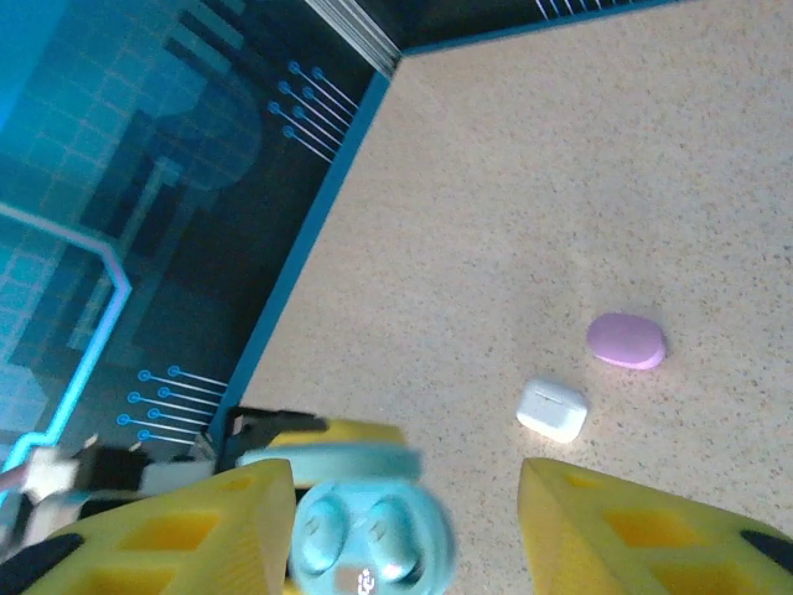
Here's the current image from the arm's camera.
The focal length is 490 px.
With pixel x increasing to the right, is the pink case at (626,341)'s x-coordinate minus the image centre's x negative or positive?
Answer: positive
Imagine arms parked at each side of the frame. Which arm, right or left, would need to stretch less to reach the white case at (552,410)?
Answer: right
